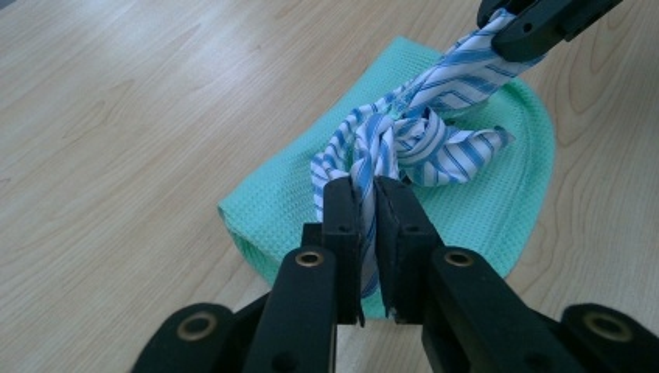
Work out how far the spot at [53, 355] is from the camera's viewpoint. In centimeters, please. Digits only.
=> 15.6
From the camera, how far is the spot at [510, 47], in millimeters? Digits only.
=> 120
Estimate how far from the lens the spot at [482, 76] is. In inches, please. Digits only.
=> 5.1
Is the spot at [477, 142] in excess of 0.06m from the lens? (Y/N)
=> Y
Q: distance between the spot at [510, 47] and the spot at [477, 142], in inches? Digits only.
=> 1.5
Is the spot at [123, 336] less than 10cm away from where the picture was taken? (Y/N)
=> N
